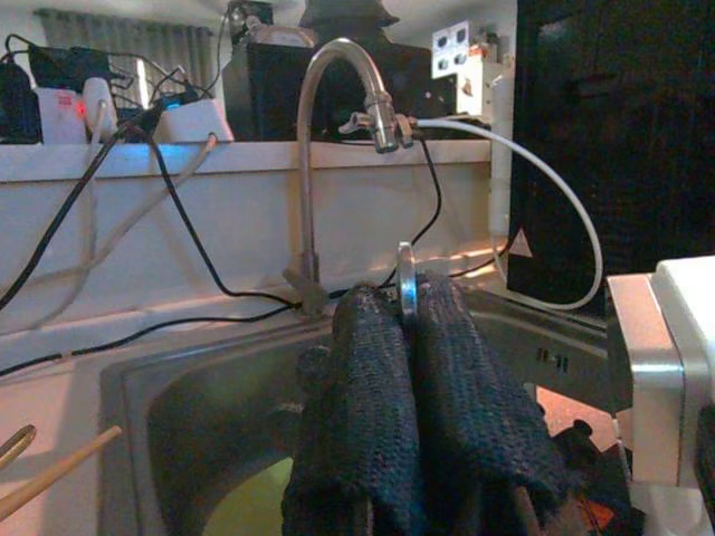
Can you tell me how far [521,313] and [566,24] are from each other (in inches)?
14.65

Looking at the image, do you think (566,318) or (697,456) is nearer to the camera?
(697,456)

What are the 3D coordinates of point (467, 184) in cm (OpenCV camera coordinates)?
(18.3, -14.8, 78.7)

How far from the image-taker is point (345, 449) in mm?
57

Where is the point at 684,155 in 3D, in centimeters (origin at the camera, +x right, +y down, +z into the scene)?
(33.7, -12.0, 46.9)

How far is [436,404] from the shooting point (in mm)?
64

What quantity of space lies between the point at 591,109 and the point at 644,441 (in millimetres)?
536

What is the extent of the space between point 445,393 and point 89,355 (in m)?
0.554

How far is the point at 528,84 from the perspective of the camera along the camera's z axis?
0.603 metres

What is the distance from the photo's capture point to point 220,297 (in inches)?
23.41

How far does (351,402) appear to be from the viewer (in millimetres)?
61

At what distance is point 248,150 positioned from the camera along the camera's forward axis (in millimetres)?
560

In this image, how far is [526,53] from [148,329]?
1.982 feet

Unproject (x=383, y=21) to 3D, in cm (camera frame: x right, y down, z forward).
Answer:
(3.6, -42.1, 76.0)

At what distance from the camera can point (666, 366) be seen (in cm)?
9.8

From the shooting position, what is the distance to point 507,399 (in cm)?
6.3

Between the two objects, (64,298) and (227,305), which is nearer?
(64,298)

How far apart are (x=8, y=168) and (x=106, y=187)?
0.085 metres

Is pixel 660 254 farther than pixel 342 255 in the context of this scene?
No

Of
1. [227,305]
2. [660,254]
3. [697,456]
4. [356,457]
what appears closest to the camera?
[356,457]

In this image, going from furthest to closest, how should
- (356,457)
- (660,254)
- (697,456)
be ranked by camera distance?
(660,254), (697,456), (356,457)

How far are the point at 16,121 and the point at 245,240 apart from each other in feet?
0.908

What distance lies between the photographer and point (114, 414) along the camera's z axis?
40.3cm
